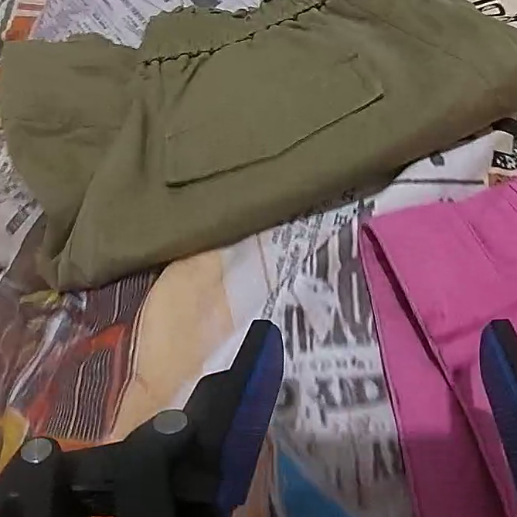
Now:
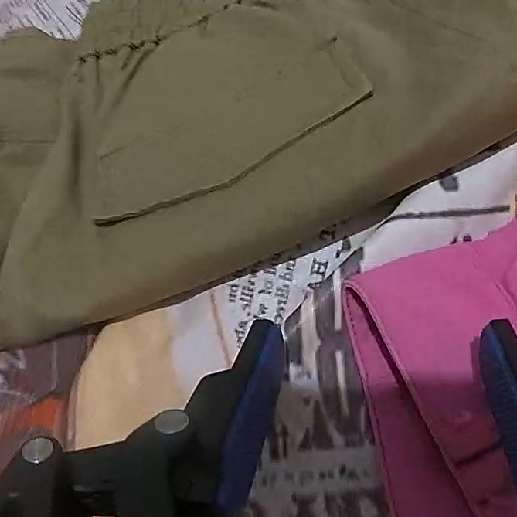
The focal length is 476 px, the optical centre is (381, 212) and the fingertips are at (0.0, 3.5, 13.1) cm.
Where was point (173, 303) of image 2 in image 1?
[227, 246]
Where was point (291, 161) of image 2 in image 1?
[323, 141]
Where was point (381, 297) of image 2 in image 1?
[386, 233]
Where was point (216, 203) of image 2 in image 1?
[264, 171]
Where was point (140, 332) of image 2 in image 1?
[198, 267]
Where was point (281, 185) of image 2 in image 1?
[315, 158]
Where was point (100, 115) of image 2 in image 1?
[165, 106]
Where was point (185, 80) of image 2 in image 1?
[237, 83]
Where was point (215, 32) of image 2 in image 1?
[259, 46]
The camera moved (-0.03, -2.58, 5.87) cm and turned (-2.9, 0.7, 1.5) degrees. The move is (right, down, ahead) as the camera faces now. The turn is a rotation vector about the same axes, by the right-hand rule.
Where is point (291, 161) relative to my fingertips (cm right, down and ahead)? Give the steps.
Match in image 1: (323, 141)
Lens distortion: small
Corrected for the turn = (323, 141) rotated by (2.9, -0.7, -1.5) degrees = (314, 118)
Parallax in y = 118 − 161 = -43 px
Pixels from centre = 118 − 212 = -94 px
Depth = (focal length × move down − pixels from centre × move ahead) ÷ parallax = (476 × (-2.58) − (-94) × 5.87) ÷ (-43) = (-1228.08 − (-551.78)) ÷ (-43) = -676.3 ÷ (-43) = 15.7 cm
Right of the camera = (x − centre x) × depth ÷ focal length = (291 − 381) × 15.7 ÷ 476 = -3.0 cm
Down from the camera = (y − centre y) × depth ÷ focal length = (161 − 212) × 15.7 ÷ 476 = -1.7 cm
From the fingertips = (right, down, depth) − fingertips = (-3.0, -1.7, 15.7) − (0.0, 3.5, 13.1) = (-3.0, -5.2, 2.6) cm
Between the fingers? no
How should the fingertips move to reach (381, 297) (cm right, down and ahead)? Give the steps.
Match in image 1: (386, 233)
Lens distortion: small
Corrected for the turn = (386, 233) rotated by (2.9, -0.7, -1.5) degrees = (380, 209)
Parallax in y = 209 − 297 = -88 px
Pixels from centre = 209 − 212 = -3 px
Depth = (focal length × move down − pixels from centre × move ahead) ÷ parallax = (476 × (-2.58) − (-3) × 5.87) ÷ (-88) = (-1228.08 − (-17.61)) ÷ (-88) = -1210.47 ÷ (-88) = 13.8 cm
Right of the camera = (x − centre x) × depth ÷ focal length = (381 − 381) × 13.8 ÷ 476 = 0.0 cm
Down from the camera = (y − centre y) × depth ÷ focal length = (297 − 212) × 13.8 ÷ 476 = 2.5 cm
From the fingertips = (right, down, depth) − fingertips = (0.0, 2.5, 13.8) − (0.0, 3.5, 13.1) = (0.0, -1.0, 0.7) cm
Between the fingers? maybe
